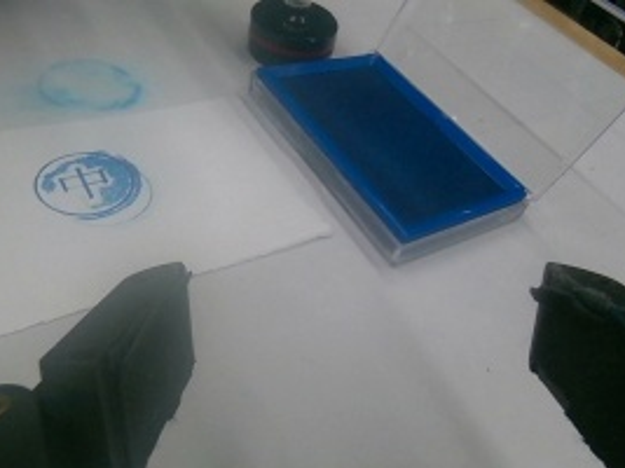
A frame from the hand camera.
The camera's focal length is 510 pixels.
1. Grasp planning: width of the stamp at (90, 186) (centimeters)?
4.4 cm
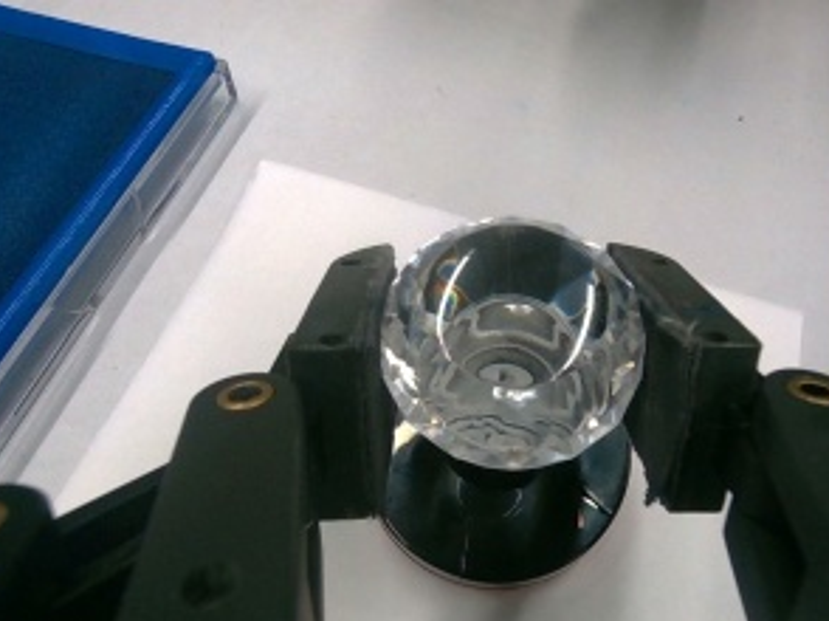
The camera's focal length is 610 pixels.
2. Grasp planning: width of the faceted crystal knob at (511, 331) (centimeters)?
3.9 cm
